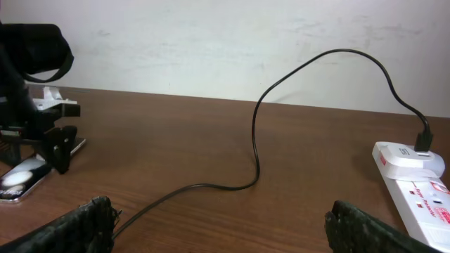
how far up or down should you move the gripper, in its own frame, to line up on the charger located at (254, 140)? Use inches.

5.6 down

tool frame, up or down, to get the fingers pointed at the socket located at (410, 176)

down

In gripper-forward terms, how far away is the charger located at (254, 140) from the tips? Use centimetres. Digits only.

32.5

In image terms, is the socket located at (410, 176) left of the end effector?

no

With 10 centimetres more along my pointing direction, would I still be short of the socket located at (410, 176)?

yes

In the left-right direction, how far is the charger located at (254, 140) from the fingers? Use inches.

2.4 right

